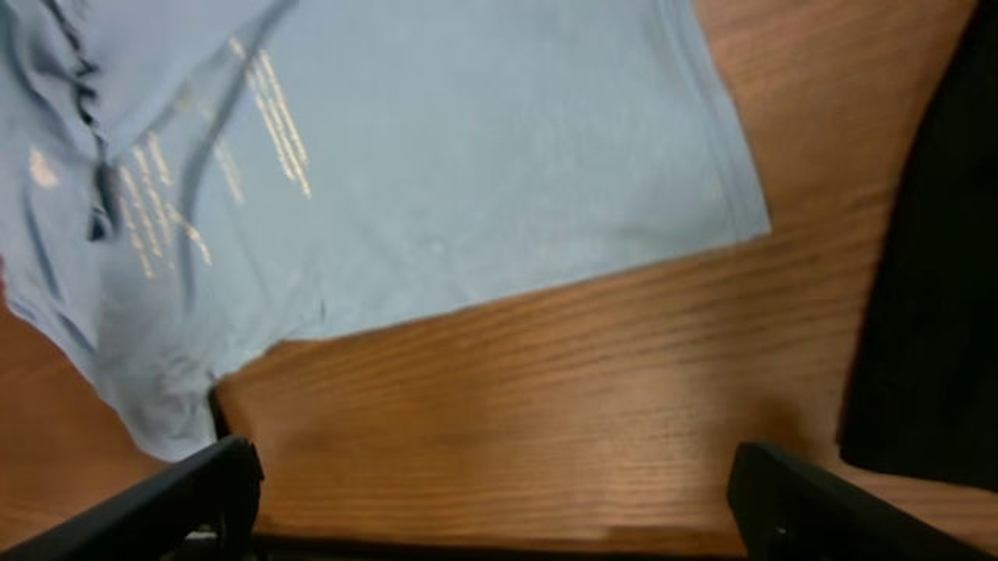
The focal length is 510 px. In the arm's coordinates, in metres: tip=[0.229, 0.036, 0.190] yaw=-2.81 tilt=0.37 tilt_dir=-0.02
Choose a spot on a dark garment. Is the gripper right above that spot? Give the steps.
Dark garment: at (920, 429)
Where the gripper would land: (624, 239)
Error right in the picture: about 0.147 m
Error up in the picture: about -0.078 m
Picture right, in the arm's axes = (cos(yaw), sin(yaw)) = (cos(-2.81), sin(-2.81)) = (-0.946, -0.326)
Picture up, in the arm's axes = (-sin(yaw), cos(yaw)) = (0.326, -0.946)
Move = error right * picture right + error up * picture up = 0.147 * (-0.946, -0.326) + (-0.078) * (0.326, -0.946) = (-0.164, 0.026) m
Target = tip + move = (0.229, 0.036) + (-0.164, 0.026) = (0.065, 0.062) m
Length of the move = sqrt((-0.164)^2 + 0.026^2) = 0.166 m
Lined up (within 0.02 m)? 0.166 >= 0.02, so no
